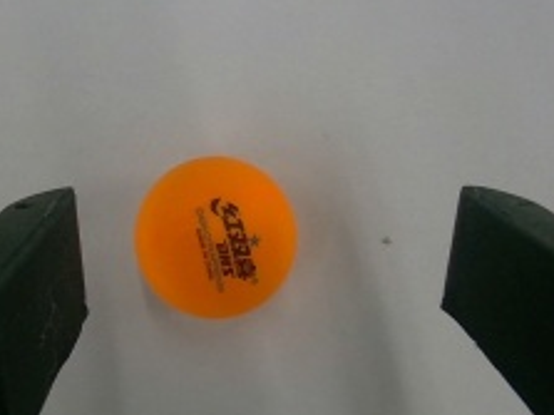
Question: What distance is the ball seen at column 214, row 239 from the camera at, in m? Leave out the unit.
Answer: 0.116

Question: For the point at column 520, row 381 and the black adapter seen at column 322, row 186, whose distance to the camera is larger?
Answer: not found

